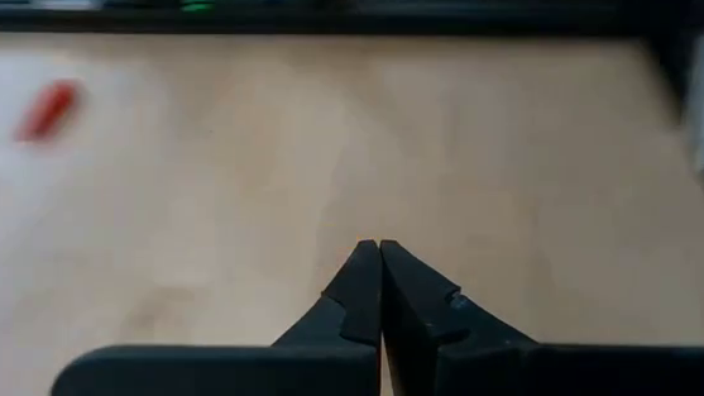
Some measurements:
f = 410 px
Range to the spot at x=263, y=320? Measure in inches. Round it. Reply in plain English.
Close to 7 inches.

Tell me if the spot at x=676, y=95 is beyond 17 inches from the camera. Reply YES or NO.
NO

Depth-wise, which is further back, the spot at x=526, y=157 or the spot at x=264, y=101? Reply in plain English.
Farther: the spot at x=264, y=101

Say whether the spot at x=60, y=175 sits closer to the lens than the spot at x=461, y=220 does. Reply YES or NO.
NO

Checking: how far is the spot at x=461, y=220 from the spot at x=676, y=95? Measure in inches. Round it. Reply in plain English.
Looks like 7 inches.

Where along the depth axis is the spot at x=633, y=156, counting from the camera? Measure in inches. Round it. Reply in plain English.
9 inches, roughly.

